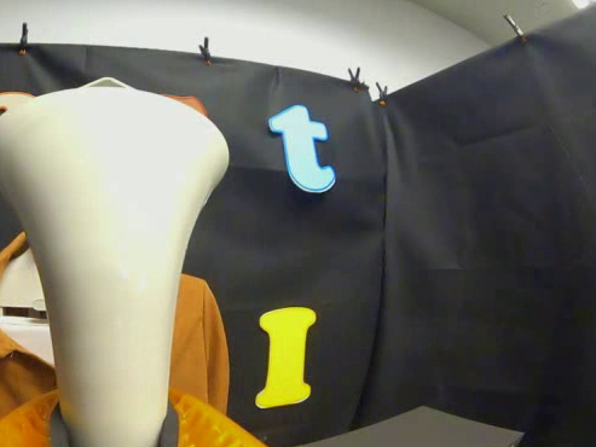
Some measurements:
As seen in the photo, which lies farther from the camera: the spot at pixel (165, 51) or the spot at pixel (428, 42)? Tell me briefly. The spot at pixel (428, 42) is further.
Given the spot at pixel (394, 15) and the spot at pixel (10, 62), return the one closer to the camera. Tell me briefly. the spot at pixel (10, 62)
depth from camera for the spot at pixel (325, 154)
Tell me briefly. The camera is 44.5 inches from the spot at pixel (325, 154).
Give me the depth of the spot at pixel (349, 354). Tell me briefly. It's 43.1 inches away.
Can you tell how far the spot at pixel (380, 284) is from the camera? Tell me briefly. I'd estimate 46.3 inches.
